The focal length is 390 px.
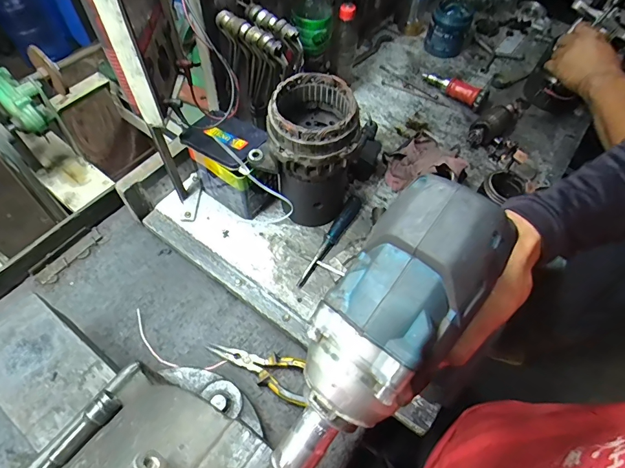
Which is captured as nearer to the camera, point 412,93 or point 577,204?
point 577,204

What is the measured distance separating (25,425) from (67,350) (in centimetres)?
8.2

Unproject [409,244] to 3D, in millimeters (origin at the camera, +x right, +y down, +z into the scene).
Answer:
(43, 4, 171)

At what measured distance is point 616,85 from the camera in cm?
60.7

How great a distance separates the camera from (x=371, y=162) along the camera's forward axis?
717 mm

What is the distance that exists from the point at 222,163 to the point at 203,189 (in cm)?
14.4

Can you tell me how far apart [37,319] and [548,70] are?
3.198 feet

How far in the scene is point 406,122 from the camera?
34.06 inches

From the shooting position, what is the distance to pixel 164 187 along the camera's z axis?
708mm

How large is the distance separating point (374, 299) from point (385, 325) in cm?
1.2

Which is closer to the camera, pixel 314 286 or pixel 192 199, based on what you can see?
pixel 314 286

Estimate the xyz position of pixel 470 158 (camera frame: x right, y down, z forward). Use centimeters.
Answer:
(33.4, -16.1, 81.8)

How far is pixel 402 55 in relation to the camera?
3.280 ft

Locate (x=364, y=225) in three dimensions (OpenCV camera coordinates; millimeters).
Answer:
(96, -15, 711)

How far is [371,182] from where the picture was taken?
768 mm

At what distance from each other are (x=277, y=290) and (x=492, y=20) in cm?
96.2

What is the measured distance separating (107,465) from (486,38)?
1.20 meters

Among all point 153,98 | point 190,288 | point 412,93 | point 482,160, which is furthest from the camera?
point 412,93

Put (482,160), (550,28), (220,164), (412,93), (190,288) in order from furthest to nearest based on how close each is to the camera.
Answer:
(550,28) > (412,93) > (482,160) > (190,288) > (220,164)

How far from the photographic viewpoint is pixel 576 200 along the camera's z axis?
252 millimetres

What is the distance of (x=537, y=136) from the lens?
85.1 cm

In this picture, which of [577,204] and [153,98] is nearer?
[577,204]

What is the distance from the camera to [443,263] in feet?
0.54
